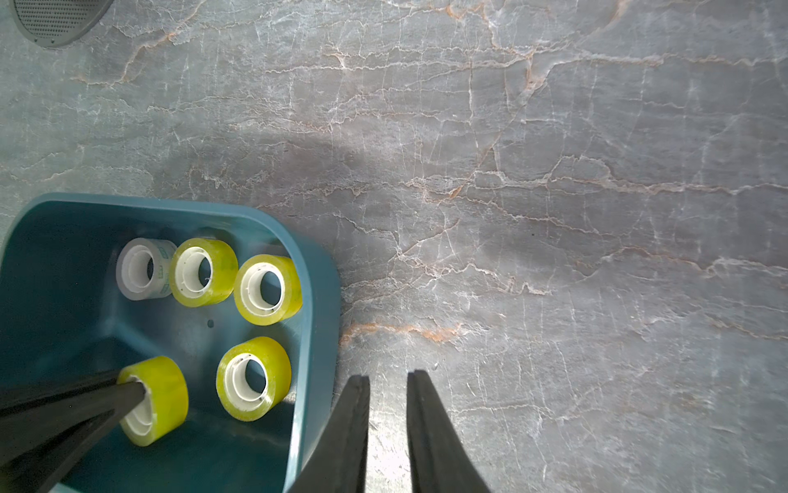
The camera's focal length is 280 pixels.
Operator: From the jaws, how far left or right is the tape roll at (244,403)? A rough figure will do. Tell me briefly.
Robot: For the tape roll at (244,403): 102 millimeters to the left.
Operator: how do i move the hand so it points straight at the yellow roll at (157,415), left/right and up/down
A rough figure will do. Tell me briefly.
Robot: 148 millimeters to the left and 84 millimeters down.
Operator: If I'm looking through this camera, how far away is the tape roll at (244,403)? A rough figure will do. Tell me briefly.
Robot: 195 millimeters or so.
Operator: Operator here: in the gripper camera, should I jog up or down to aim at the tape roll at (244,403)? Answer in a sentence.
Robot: The answer is down.
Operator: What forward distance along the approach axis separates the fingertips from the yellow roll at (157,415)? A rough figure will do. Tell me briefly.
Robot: 47 millimeters forward.
